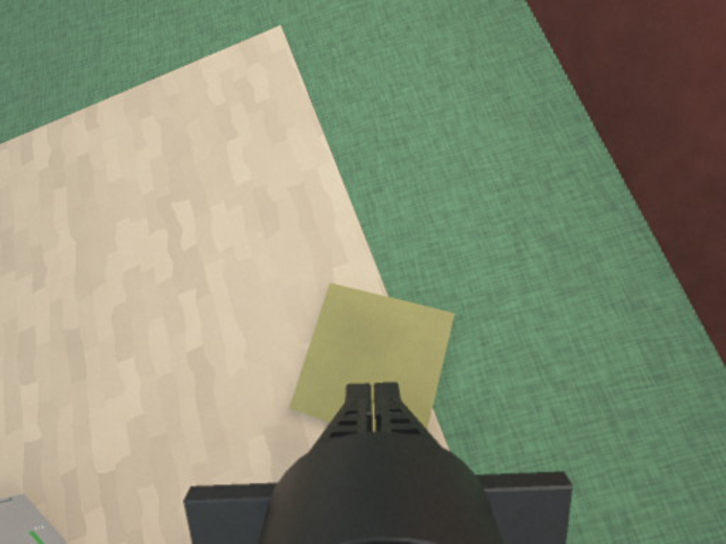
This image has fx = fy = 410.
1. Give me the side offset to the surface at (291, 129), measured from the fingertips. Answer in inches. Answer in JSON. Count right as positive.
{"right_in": -2.0}
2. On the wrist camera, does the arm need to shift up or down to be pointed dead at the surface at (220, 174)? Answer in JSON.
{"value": "up"}
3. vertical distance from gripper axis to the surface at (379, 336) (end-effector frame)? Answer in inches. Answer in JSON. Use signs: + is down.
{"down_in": -0.1}
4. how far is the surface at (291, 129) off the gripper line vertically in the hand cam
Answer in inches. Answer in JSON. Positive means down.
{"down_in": -4.4}
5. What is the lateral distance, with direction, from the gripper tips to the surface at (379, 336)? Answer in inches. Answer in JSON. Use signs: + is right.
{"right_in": 0.2}
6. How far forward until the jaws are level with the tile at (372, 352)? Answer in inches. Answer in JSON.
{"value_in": 1.9}
